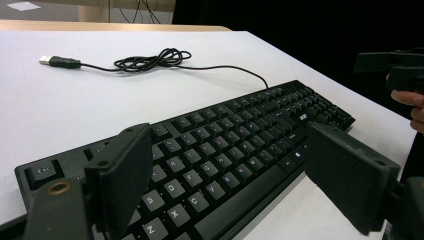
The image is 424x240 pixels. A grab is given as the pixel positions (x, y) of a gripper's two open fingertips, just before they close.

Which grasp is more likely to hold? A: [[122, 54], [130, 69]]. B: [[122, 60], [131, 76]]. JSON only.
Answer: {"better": "B", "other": "finger_hits_object"}

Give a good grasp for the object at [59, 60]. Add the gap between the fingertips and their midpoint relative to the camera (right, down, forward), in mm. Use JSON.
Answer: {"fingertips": [[115, 57], [154, 78]], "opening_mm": 77, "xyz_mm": [-116, -80, 327]}

